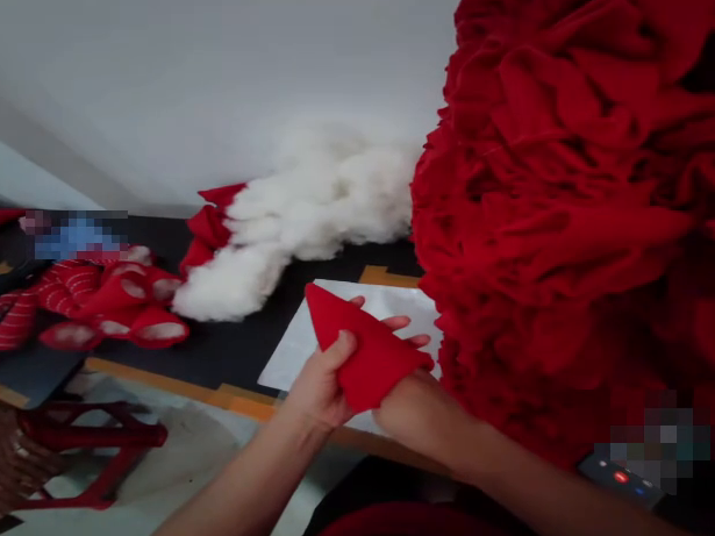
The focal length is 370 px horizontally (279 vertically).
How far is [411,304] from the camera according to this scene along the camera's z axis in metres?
0.612

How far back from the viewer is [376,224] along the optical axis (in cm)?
63.1

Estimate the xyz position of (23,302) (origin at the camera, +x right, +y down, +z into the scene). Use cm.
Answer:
(-70.6, 9.8, 78.9)

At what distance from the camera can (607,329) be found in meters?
0.322

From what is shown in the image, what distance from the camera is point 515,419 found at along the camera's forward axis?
0.394 m

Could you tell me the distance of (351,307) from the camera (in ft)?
1.143

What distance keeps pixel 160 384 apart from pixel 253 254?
350mm

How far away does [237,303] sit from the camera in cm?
63.9

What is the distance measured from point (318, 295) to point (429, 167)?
0.200 m

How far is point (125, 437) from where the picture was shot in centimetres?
139.2

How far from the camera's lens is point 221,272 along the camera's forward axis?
2.156 ft

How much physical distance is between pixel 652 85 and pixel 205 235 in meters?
0.766

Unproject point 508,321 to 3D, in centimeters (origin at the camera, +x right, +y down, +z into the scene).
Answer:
(13.6, 6.4, 32.5)

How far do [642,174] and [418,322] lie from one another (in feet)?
1.371

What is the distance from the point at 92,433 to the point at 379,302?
1.522 metres

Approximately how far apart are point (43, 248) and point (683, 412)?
52.11 inches

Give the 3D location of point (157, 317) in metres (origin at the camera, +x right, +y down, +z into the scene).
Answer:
(-0.371, 0.124, 0.689)

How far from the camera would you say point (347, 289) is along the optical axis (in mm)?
634
